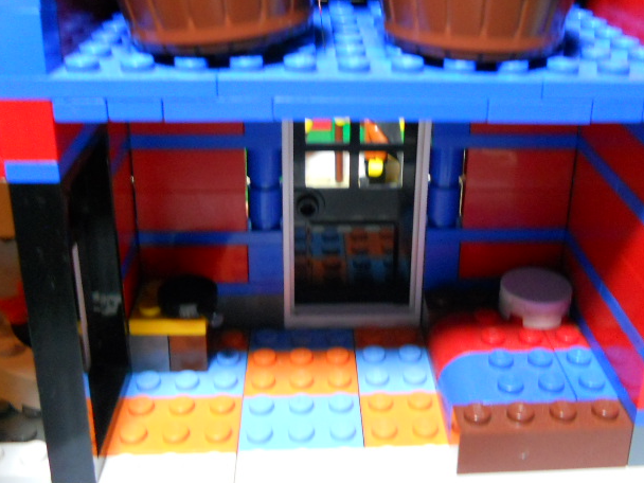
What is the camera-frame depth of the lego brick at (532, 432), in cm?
15.5
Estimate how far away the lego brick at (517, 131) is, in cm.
18.4
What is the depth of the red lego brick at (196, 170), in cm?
18.1
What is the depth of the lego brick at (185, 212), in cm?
18.6
